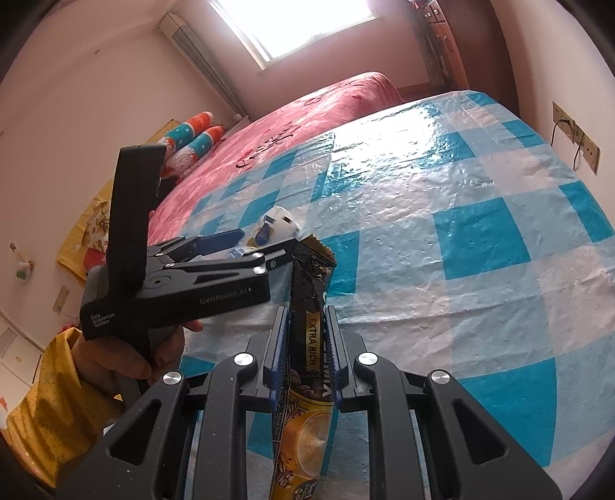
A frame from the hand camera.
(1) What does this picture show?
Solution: It shows a black gripper holding a slim sachet above a blue and white checked table, with a person holding a second gripper beside it.
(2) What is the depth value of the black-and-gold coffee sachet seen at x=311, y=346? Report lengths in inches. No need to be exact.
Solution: 4 in.
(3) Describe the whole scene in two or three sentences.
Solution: A black gripper holds a narrow dark sachet upright over a table with a shiny blue and white checked cover. On the left, a hand in a yellow sleeve holds another black gripper device near a small white and blue item. Behind them are a pinkish-red covered surface, pale walls and a bright window.
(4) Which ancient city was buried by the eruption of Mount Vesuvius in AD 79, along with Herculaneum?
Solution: Pompeii
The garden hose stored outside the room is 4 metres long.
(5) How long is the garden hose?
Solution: The garden hose is 4 metres long.
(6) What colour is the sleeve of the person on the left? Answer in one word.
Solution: Yellow
